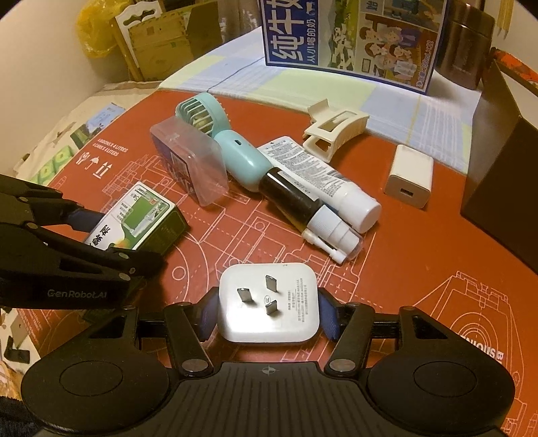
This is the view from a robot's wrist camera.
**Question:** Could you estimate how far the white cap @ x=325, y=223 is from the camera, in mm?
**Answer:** 173mm

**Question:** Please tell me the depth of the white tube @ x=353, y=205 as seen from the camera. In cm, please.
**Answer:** 18cm

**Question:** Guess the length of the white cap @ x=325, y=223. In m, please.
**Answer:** 0.04m

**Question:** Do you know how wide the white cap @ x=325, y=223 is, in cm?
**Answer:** 2cm

